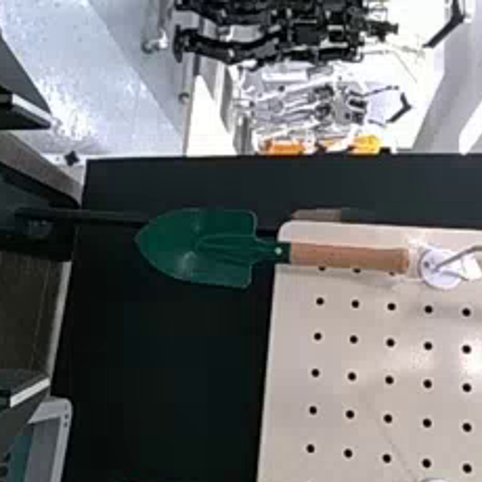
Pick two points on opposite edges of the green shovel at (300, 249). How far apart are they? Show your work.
True size ≈ 21.0 cm
Opposite edges: (139, 249), (405, 249)
Size in the image = 405 − 139 = 266 px
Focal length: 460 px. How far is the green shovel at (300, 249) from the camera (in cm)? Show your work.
Distance = focal length × true size / size in the image = 460 × 21.0 / 266 = 36.3 cm
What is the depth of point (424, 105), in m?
3.814
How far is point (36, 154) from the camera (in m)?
0.492
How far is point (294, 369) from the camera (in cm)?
37.5
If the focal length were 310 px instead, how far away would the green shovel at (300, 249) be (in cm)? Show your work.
Distance = focal length × true size / size in the image = 310 × 21.0 / 266 = 24.5 cm
